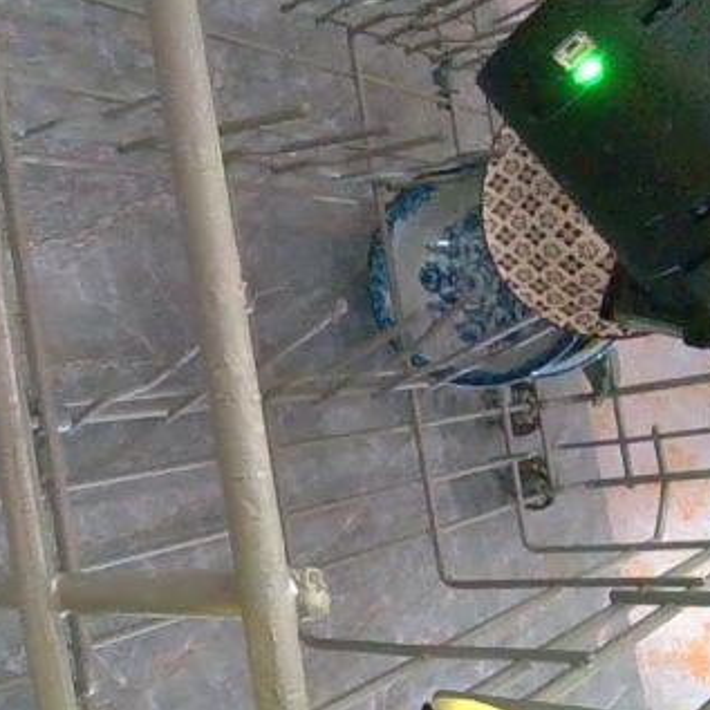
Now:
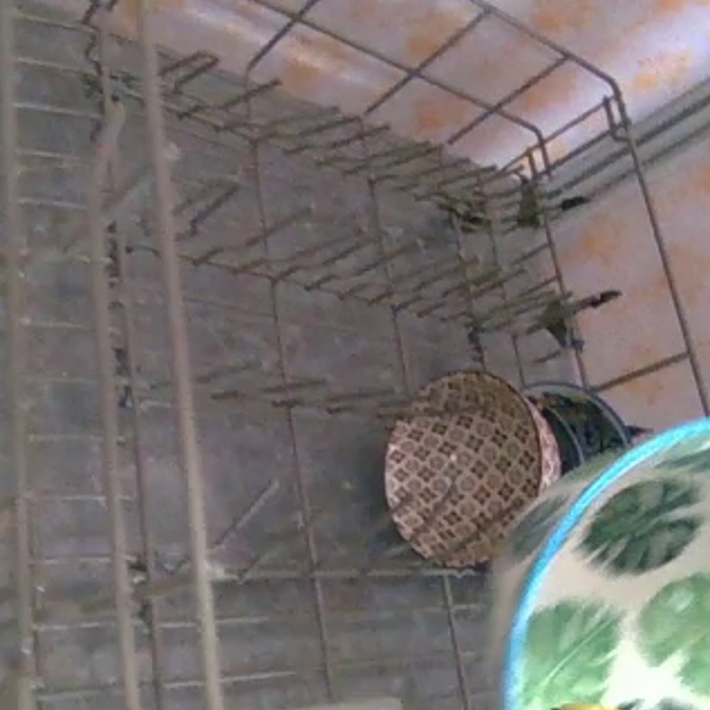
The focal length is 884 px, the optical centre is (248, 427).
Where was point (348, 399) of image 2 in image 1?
[295, 155]
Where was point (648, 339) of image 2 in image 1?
hidden
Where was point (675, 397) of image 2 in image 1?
hidden
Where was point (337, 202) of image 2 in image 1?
out of view
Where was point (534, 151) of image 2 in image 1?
out of view
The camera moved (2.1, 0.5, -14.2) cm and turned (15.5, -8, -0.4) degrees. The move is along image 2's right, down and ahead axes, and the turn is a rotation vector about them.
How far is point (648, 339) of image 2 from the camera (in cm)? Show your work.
Match in image 1: hidden, so can't triangulate
Depth ≈ 82.0 cm
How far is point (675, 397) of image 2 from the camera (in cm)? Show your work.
Match in image 1: hidden, so can't triangulate
Depth ≈ 79.7 cm
